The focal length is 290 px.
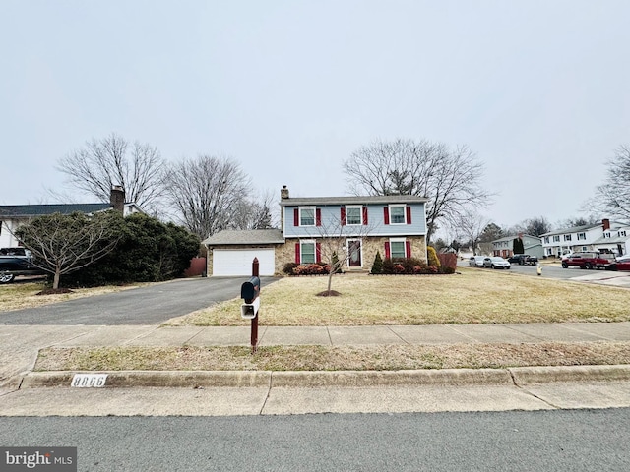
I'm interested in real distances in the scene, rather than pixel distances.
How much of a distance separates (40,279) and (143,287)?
7.64 m

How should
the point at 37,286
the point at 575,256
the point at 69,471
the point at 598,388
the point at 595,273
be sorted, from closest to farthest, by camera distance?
the point at 69,471 → the point at 598,388 → the point at 37,286 → the point at 595,273 → the point at 575,256

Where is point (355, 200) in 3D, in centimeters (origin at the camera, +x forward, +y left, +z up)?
(2236, -320, 282)

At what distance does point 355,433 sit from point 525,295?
415 inches

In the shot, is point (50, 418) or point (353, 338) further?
point (353, 338)

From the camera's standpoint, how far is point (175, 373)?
3.77m

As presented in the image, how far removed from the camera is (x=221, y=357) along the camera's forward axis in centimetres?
430

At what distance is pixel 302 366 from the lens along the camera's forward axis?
13.0ft

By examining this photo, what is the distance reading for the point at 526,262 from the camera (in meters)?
38.1

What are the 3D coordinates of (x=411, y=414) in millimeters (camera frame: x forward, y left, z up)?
(3012, -1024, -1888)

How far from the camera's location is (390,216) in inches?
870

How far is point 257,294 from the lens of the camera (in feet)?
15.0

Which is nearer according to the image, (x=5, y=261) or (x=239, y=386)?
(x=239, y=386)

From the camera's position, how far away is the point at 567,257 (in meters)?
29.2

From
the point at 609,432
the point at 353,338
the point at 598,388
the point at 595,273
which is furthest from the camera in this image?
the point at 595,273

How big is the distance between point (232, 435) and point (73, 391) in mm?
2478

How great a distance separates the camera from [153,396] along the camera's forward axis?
3.44m

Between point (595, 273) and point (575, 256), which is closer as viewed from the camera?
point (595, 273)

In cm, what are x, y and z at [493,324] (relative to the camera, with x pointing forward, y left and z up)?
(633, -397, -198)

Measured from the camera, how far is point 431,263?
2161cm

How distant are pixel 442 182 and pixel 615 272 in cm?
1558

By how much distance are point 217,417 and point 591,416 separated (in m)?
3.90

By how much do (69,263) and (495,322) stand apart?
17571 millimetres
